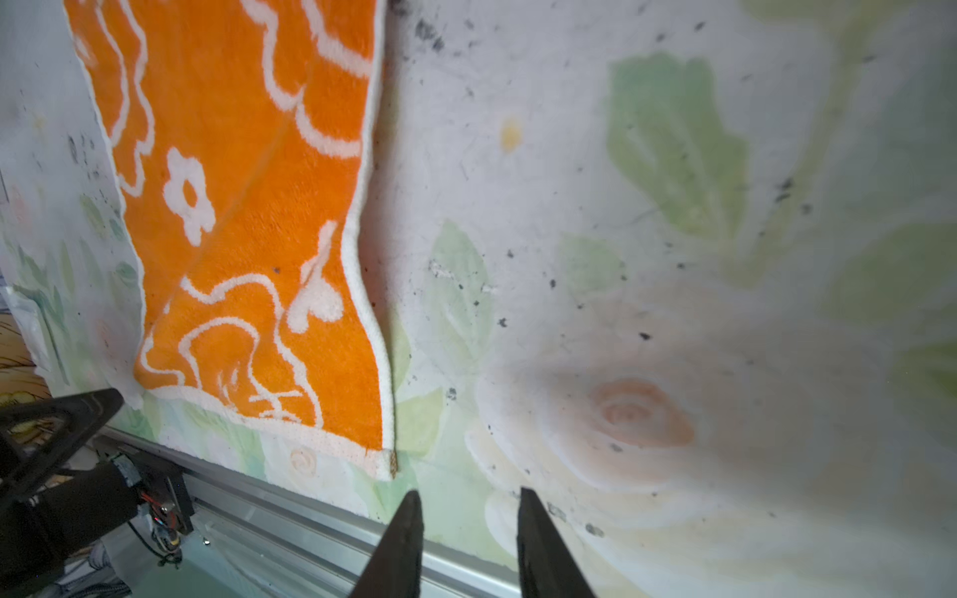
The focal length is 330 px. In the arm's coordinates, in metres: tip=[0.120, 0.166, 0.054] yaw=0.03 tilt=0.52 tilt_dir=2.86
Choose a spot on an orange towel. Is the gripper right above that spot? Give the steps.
Orange towel: at (237, 88)
Going straight down, the gripper lands at: (520, 419)
Offset right in the picture ≈ -0.144 m
Offset up in the picture ≈ 0.124 m
Picture right, in the arm's axes = (cos(yaw), sin(yaw)) = (cos(0.03), sin(0.03)) = (1.000, 0.030)
Picture up, in the arm's axes = (-sin(yaw), cos(yaw)) = (-0.030, 1.000)
Move = offset right · picture right + offset up · picture up = -0.144 · (1.000, 0.030) + 0.124 · (-0.030, 1.000) = (-0.148, 0.120) m
Goal = tip + move = (0.120, 0.166) + (-0.148, 0.120) = (-0.028, 0.286) m
Distance to move = √((-0.148)² + 0.120²) = 0.191 m
Lined up (within 0.02 m)? 0.191 ≥ 0.02, so no
